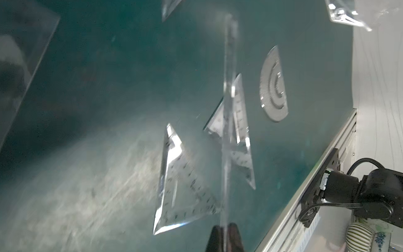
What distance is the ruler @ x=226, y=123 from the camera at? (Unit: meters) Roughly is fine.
0.21 meters, roughly.
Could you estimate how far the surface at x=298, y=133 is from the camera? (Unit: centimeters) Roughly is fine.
Approximately 33 centimeters.
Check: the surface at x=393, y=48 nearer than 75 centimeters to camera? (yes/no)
yes
